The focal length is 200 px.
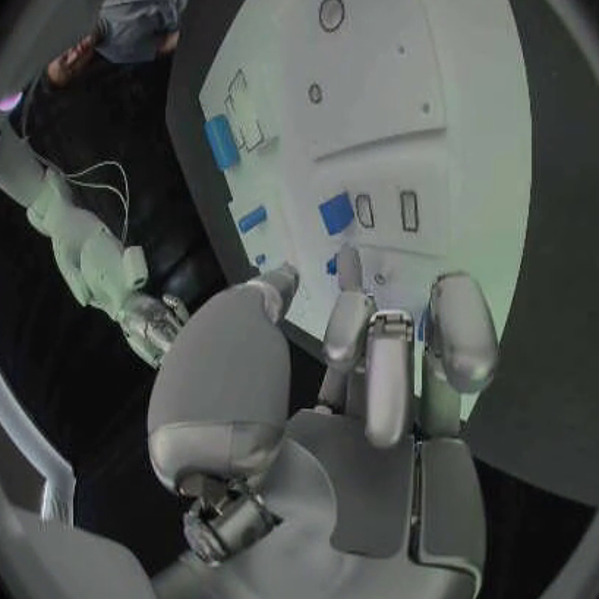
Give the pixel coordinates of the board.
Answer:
[394,78]

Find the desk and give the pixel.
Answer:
(488, 166)

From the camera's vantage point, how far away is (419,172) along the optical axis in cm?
10.3

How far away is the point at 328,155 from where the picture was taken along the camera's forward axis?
0.154 m

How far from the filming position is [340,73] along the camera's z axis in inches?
4.02

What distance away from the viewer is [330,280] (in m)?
0.243

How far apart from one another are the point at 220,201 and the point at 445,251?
41.1cm

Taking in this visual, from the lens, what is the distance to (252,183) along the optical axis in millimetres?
260

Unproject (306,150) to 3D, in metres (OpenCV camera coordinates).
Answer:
(0.006, -0.111, 0.167)

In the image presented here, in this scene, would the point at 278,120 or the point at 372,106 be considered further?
the point at 278,120

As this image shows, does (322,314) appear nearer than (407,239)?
No

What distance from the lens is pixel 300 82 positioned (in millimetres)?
126

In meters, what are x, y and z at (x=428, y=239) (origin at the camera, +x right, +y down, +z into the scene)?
(0.089, -0.034, 0.119)

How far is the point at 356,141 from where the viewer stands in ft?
0.401

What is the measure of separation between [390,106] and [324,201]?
0.308ft

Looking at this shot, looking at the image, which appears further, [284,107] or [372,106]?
[284,107]

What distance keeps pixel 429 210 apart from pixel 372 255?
0.069 metres

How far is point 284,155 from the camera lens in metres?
0.191

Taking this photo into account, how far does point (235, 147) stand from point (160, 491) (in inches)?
39.49
